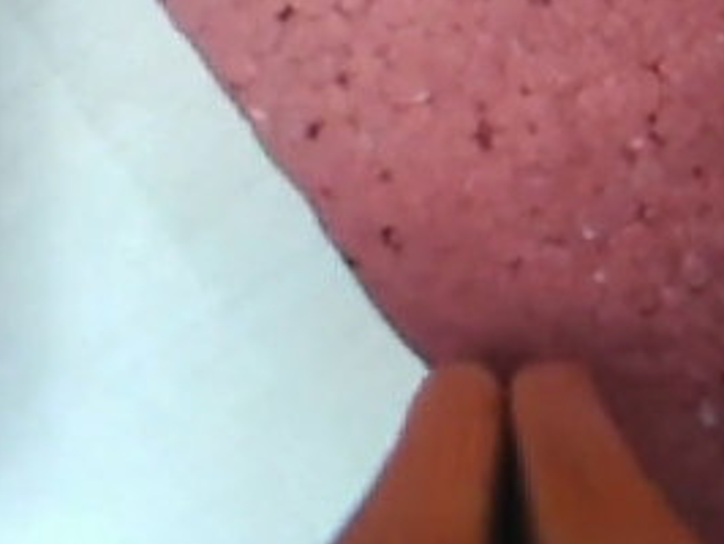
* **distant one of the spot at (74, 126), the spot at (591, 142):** the spot at (74, 126)
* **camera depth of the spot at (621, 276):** 12 cm
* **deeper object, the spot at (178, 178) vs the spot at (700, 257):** the spot at (178, 178)
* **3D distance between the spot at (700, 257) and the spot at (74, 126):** 9 cm
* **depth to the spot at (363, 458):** 18 cm
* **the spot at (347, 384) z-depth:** 18 cm
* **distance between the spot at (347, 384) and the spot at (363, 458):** 1 cm
